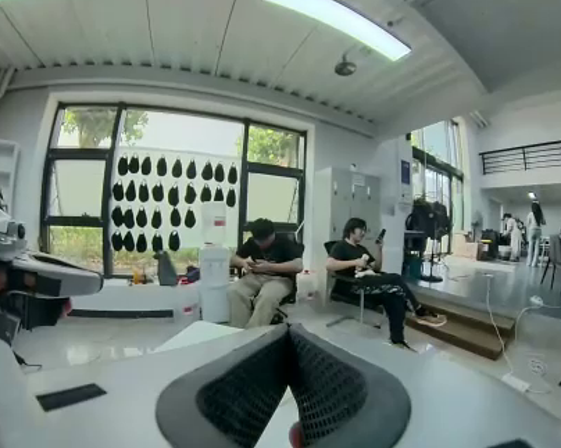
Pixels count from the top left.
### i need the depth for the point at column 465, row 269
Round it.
330 cm.

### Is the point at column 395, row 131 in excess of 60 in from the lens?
Yep.

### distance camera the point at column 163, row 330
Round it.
186 cm.

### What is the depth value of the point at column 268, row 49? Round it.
176 cm.

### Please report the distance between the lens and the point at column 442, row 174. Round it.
435 cm.

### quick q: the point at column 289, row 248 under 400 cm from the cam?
Yep.

